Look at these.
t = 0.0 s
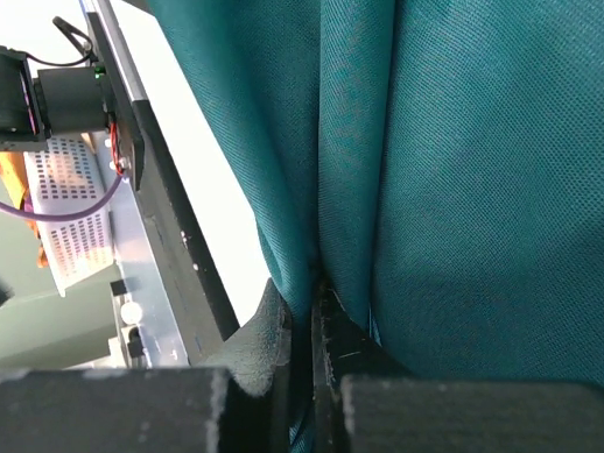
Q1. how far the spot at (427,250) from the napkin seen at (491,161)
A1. 0.033 m.

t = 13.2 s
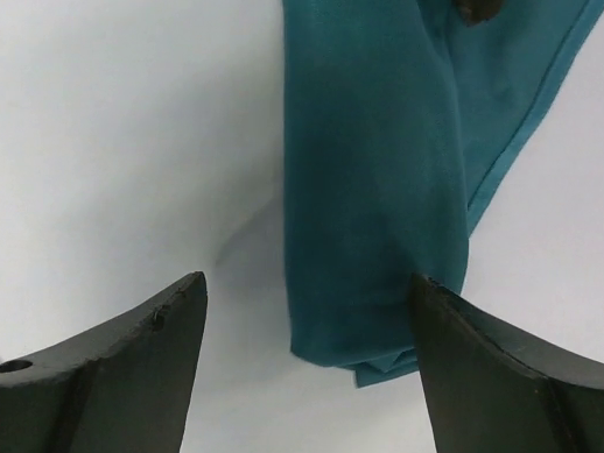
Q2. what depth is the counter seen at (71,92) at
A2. 0.158 m.

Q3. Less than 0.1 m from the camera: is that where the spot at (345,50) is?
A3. Nope.

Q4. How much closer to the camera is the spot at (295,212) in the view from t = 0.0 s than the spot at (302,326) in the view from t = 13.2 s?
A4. 0.033 m.

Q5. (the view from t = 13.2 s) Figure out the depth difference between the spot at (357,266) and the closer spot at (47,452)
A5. 0.099 m.

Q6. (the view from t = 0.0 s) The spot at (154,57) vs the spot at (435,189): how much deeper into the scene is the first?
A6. 0.206 m.

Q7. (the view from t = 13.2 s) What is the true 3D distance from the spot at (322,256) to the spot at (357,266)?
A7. 0.013 m.

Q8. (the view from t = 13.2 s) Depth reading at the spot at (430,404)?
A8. 0.125 m.

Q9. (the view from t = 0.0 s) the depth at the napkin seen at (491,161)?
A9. 0.104 m.

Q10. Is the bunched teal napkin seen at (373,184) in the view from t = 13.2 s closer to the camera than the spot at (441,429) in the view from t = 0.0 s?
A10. Nope.

